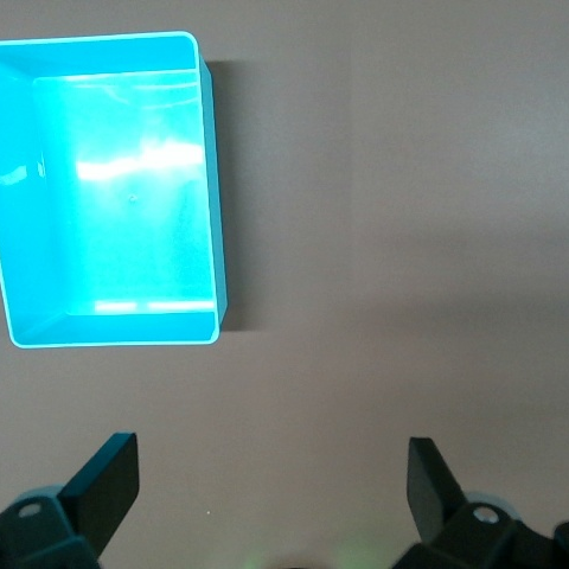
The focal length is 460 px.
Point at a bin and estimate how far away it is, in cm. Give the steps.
Position in the image: (2, 250)
Endpoints: (84, 37), (104, 345)
Span in the image = √((104 - 84)² + (345 - 37)²) = 309 px
True span ≈ 32.2 cm
Distance = focal length · true span / span in the image = 460 · 32.2 / 309 = 47.9 cm
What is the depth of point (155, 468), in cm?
66.2
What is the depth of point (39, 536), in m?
0.098
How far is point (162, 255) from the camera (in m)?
0.595
